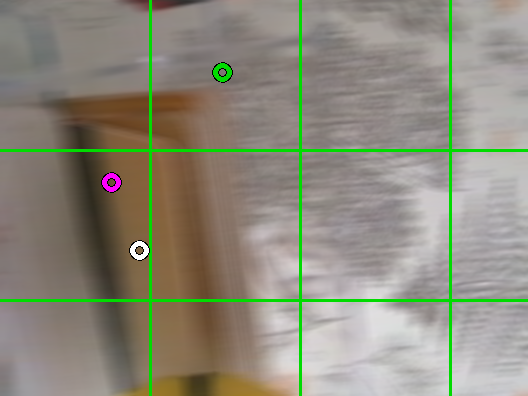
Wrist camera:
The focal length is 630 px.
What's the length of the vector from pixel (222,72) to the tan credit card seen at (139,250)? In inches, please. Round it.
5 in
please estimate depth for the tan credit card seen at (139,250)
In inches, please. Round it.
4 in
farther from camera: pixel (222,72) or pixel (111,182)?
Pixel (222,72)
